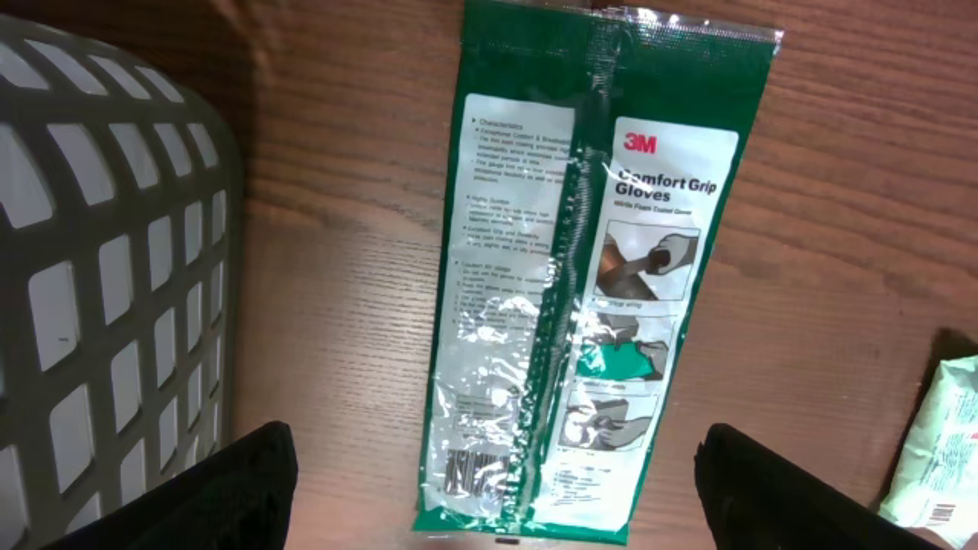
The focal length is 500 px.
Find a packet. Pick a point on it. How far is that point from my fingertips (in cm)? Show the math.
Where the fingertips would meet: at (485, 451), depth: about 9.5 cm
Packet: at (608, 93), depth: about 22.5 cm
Ahead = object depth - fingertip depth = 22.5 - 9.5 = 13.0 cm
Right of the fingertips: about 5.5 cm
Down from the fingertips: about -11.7 cm
Total distance = sqrt(ahead^2 + right^2 + down^2) = sqrt(13.0^2 + 5.5^2 + (-11.7)^2) = 18.3 cm
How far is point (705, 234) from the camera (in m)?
0.248
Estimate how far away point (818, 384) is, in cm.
28.9
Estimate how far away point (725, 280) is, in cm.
26.5
